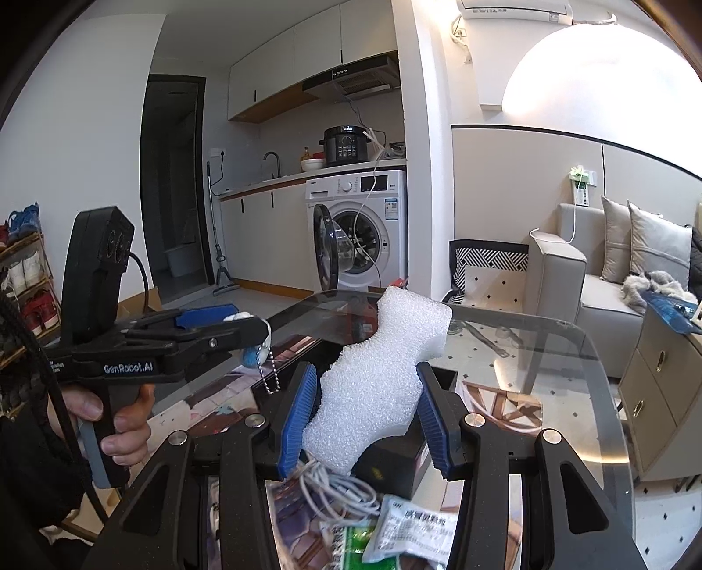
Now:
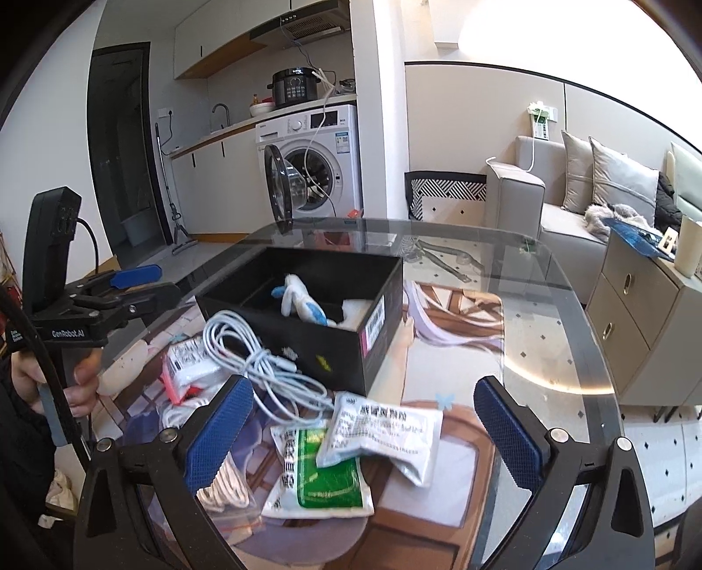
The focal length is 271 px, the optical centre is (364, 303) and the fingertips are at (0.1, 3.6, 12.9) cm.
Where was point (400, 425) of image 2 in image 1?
[439, 529]
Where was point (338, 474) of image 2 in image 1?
[380, 567]
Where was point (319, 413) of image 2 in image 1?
[365, 516]
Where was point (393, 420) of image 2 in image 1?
[434, 525]
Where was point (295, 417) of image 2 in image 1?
[341, 517]
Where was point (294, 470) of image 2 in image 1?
[340, 561]
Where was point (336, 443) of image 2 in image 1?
[383, 545]
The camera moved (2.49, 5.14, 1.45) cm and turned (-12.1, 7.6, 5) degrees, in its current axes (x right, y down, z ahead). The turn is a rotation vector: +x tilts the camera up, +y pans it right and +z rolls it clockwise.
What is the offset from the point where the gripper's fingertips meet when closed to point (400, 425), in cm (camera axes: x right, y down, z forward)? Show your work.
In image 1: (439, 529)
Lens distortion: too large to triangulate
Depth by eye ≈ 17.6 cm
Right of the camera ≈ 2.6 cm
Down from the camera ≈ 8.6 cm
Offset = (right, down, depth) - fingertips = (2.6, 8.6, 17.6) - (0.1, 3.6, 12.9) = (2.5, 5.0, 4.7) cm
If I closed now, would that point be between the fingertips? no
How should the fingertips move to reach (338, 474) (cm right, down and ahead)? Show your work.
In image 1: (380, 567)
Lens distortion: too large to triangulate
Depth by eye ≈ 14.9 cm
Right of the camera ≈ -1.7 cm
Down from the camera ≈ 11.0 cm
Offset = (right, down, depth) - fingertips = (-1.7, 11.0, 14.9) - (0.1, 3.6, 12.9) = (-1.8, 7.4, 2.0) cm
If I closed now, would that point be between the fingertips? no
